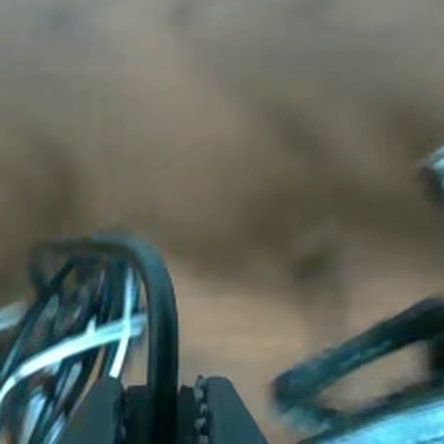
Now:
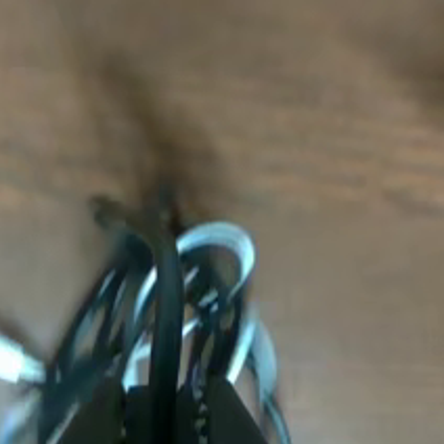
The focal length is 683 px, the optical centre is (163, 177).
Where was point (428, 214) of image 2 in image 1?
[207, 359]
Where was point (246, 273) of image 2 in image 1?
out of view
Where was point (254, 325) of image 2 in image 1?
out of view
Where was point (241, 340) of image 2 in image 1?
out of view
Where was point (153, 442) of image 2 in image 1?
on the gripper
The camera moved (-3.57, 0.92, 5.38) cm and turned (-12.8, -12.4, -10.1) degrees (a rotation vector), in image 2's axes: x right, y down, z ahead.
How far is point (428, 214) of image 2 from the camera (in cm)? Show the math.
Same point in image 1: (207, 359)
Lens distortion: small
Corrected for the turn = (207, 359) rotated by (12.8, 12.4, 10.1) degrees = (336, 224)
Disparity in x = 336 - 428 = -92 px
Pixels from centre = 336 - 163 = 173 px
Depth = (focal length × move right - pixels from centre × move ahead) / disparity = (683 × (-3.57) - 173 × 5.38) / (-92) = (-2438.31 - 930.74) / (-92) = -3369.05 / (-92) = 36.6 cm
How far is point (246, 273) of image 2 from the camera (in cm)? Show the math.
Same point in image 1: out of view, so can't triangulate
Estimated depth ≈ 34.5 cm
